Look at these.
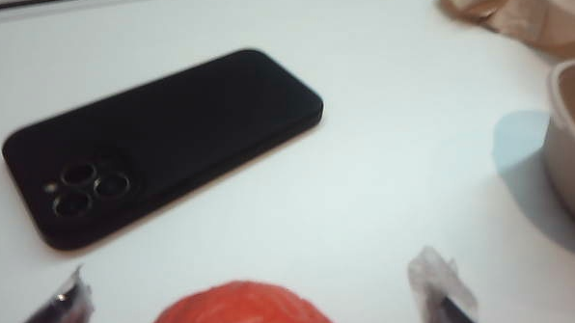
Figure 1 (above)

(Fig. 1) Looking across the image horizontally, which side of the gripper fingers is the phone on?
Left.
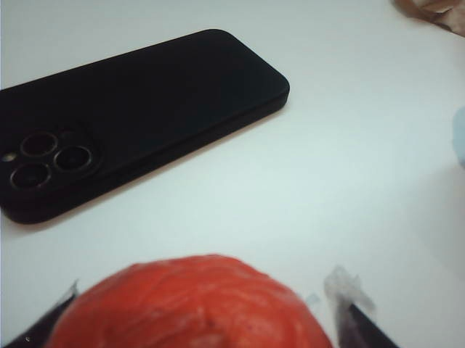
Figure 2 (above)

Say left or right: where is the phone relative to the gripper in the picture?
Left.
